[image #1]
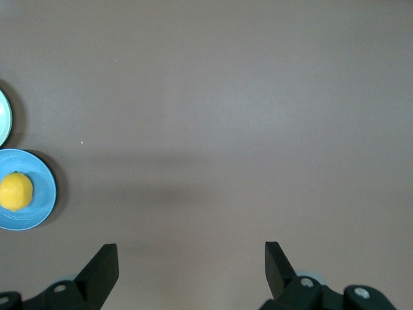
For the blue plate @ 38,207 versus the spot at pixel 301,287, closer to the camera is the spot at pixel 301,287.
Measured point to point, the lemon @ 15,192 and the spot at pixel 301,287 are 65.6 cm apart.
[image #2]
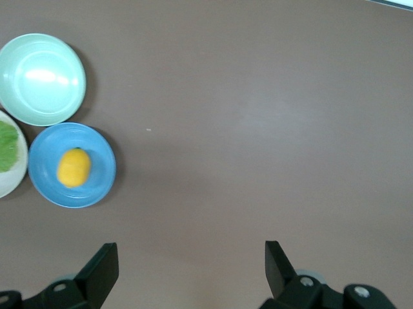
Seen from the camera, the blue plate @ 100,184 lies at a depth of 58.3 cm.
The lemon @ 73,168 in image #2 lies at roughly 53.1 cm from the camera.
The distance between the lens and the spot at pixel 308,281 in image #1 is 10.3 cm.
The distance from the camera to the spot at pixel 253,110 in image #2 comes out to 57.3 cm.
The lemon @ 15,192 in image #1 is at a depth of 55.7 cm.
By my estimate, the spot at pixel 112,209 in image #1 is 62.0 cm from the camera.
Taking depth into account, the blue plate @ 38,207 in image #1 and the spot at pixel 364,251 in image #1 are 82.2 cm apart.
